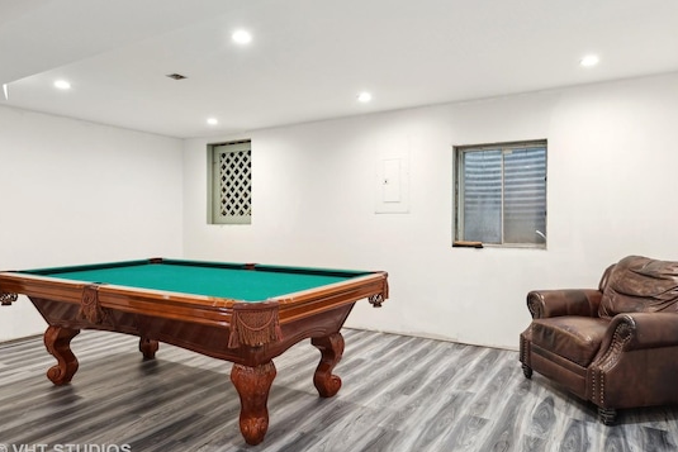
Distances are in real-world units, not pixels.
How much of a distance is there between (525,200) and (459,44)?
1.86 meters

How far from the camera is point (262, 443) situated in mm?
2420

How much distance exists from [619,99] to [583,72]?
1.50 feet

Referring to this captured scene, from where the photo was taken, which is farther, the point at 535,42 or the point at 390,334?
the point at 390,334

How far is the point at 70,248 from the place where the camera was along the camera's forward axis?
5.09 metres

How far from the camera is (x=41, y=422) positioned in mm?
2700

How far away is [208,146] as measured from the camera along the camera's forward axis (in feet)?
20.3

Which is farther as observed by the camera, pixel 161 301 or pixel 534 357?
pixel 534 357

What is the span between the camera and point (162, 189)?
6101mm

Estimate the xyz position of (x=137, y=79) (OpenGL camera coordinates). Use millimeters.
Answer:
(-1653, 1213, -3629)

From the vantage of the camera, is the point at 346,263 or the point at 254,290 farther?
the point at 346,263

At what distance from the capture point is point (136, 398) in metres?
3.05

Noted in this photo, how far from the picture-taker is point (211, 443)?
2.43m

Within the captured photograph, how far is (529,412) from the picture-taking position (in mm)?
2745

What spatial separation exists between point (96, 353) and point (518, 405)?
357cm

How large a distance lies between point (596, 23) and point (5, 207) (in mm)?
5407

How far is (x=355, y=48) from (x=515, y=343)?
2.96 m

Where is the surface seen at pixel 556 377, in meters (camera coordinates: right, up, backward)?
(1.44, -1.00, -2.89)

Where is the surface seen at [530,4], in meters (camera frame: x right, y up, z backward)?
(1.03, 1.19, -2.27)

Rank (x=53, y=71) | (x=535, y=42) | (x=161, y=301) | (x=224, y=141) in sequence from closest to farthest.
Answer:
(x=161, y=301) < (x=535, y=42) < (x=53, y=71) < (x=224, y=141)

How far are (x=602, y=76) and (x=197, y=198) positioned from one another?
16.6 feet

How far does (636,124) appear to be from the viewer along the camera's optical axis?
3462 mm

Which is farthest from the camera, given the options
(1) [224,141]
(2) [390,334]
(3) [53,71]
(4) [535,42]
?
(1) [224,141]
